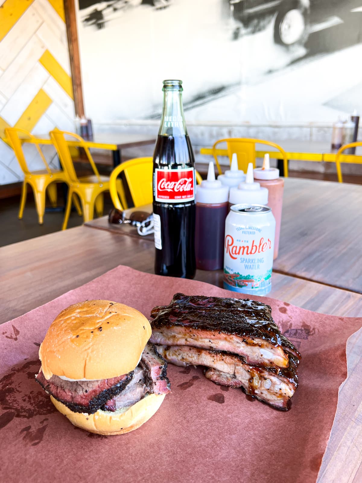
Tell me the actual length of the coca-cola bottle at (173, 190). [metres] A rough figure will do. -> around 0.28 m
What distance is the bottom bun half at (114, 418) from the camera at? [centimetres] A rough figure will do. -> around 53 cm
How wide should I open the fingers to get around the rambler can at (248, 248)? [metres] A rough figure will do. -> around 0.07 m
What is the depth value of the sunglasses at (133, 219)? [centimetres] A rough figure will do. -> around 105 cm
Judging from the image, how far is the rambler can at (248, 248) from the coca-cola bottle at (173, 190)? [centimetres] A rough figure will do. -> around 14 cm
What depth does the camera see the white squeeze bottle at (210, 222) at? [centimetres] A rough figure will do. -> around 79 cm
